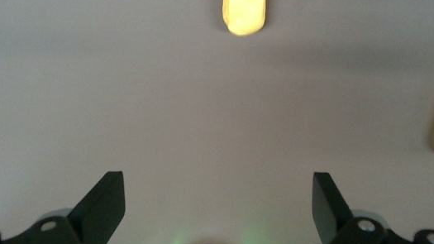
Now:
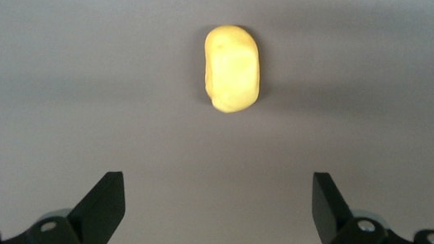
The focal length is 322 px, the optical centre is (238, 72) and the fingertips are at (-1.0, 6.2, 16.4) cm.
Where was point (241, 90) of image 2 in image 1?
[251, 17]
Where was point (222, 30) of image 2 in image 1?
out of view
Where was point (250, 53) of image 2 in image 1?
out of view
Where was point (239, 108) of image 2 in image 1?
[249, 32]
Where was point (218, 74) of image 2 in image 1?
[233, 3]
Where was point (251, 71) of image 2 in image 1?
[260, 2]
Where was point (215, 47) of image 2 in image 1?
out of view
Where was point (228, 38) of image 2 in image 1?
out of view
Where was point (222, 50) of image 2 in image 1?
out of view
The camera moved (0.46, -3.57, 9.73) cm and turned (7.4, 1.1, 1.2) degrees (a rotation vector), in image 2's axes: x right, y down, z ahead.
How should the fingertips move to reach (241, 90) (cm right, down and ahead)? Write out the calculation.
Match in image 1: (251, 17)
Lens distortion: small
Without the rotation = (251, 17) rotated by (-7.4, -1.1, -1.2) degrees = (244, 59)
Shift in y = 59 - 90 = -31 px
Pixels from centre = 59 - 72 = -13 px
Depth = (focal length · move down - pixels from centre · move ahead) / shift = (322 · (-3.57) - (-13) · 9.73) / (-31) = (-1149.54 - (-126.49)) / (-31) = -1023.05 / (-31) = 33.0 cm
Right of the camera = (x - centre x) · depth / focal length = (241 - 238) · 33.0 / 322 = 0.3 cm
Down from the camera = (y - centre y) · depth / focal length = (90 - 72) · 33.0 / 322 = 1.8 cm
Offset = (right, down, depth) - fingertips = (0.3, 1.8, 33.0) - (-1.0, 6.2, 16.4) = (1.3, -4.4, 16.6) cm
Between the fingers? no
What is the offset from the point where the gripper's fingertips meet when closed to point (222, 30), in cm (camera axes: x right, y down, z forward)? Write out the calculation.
Match in image 1: out of view, so can't triangulate
Depth by eye ≈ 32.4 cm
Right of the camera = (x - centre x) · depth / focal length = (222 - 238) · 32.4 / 322 = -1.6 cm
Down from the camera = (y - centre y) · depth / focal length = (30 - 72) · 32.4 / 322 = -4.2 cm
Offset = (right, down, depth) - fingertips = (-1.6, -4.2, 32.4) - (-1.0, 6.2, 16.4) = (-0.6, -10.4, 16.0) cm
Between the fingers? no
